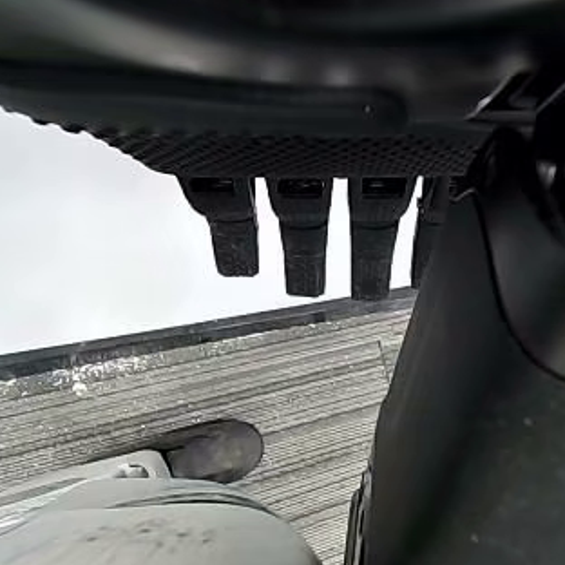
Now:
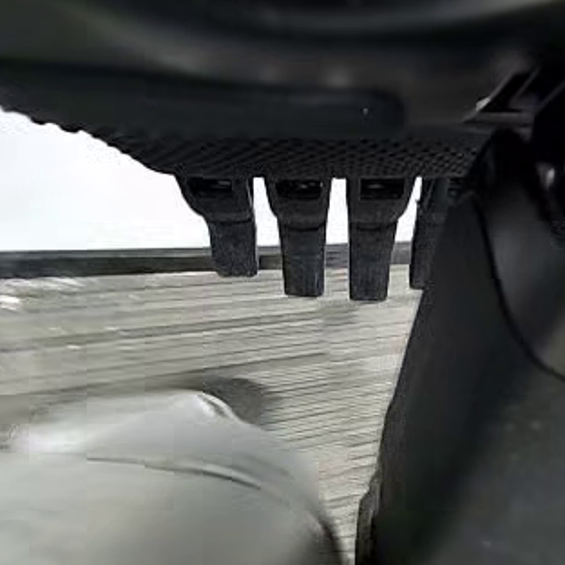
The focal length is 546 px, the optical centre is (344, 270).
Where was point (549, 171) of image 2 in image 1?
on the gripper
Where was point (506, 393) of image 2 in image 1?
on the gripper
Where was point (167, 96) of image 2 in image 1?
on the gripper
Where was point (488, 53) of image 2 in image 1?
on the gripper
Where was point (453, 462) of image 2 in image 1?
on the gripper
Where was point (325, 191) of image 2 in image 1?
on the gripper
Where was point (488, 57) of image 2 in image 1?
on the gripper
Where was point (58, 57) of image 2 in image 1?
on the gripper
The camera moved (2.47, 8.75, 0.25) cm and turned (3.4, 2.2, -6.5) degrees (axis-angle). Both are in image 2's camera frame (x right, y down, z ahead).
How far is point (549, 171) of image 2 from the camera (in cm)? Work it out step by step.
Same point in image 1: it moves with the camera, so can't triangulate
Depth ≈ 5.9 cm
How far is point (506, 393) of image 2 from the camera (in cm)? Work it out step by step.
Same point in image 1: it moves with the camera, so can't triangulate
Depth ≈ 6.0 cm
